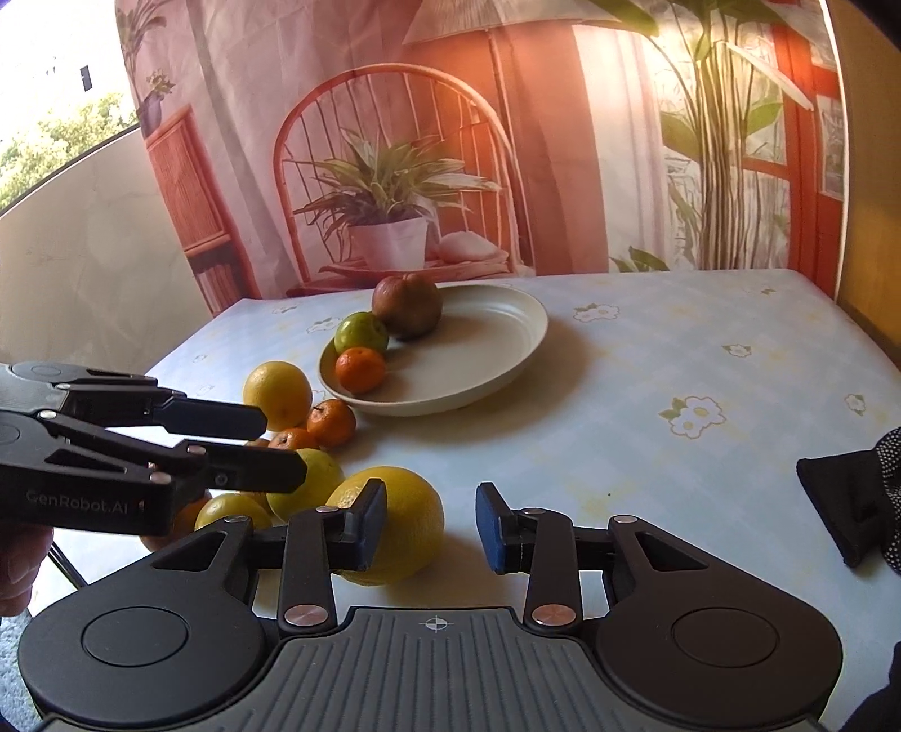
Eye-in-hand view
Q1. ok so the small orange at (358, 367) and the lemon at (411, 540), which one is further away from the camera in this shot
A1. the small orange

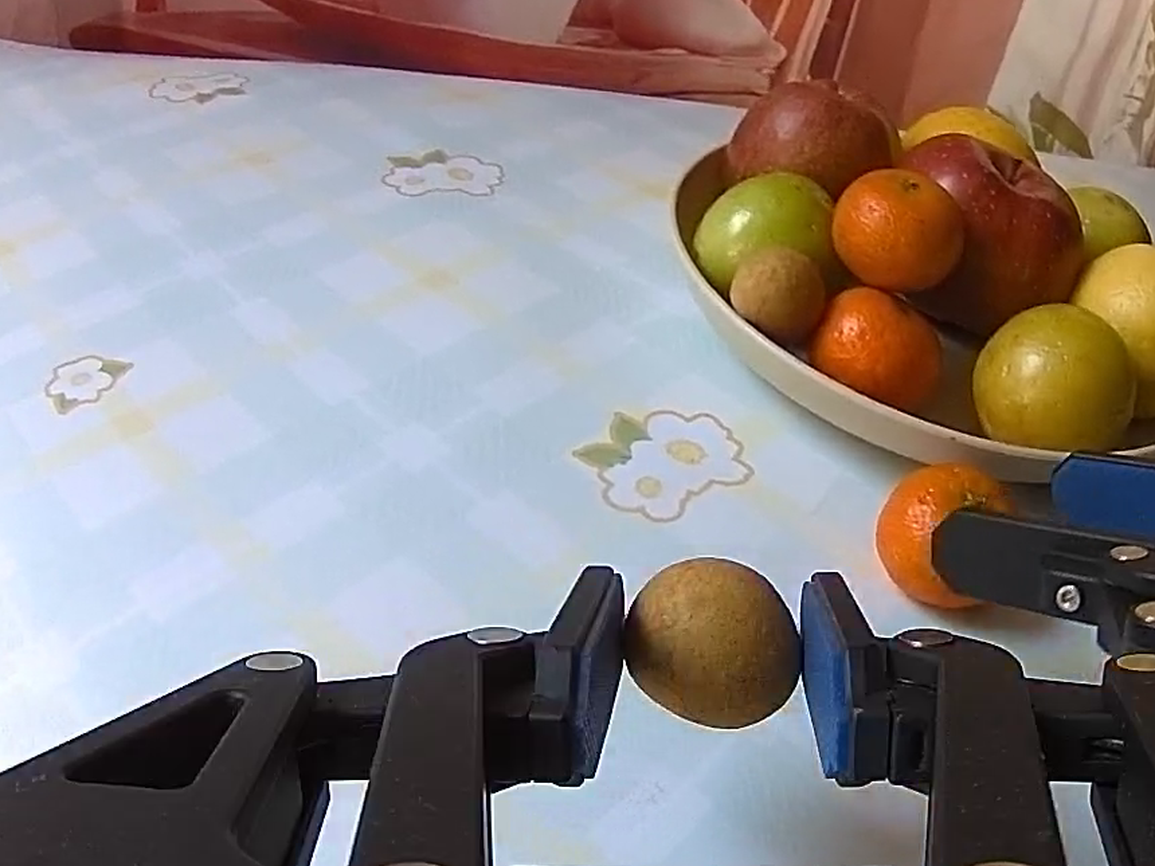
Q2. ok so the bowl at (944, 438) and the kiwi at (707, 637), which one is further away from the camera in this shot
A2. the bowl

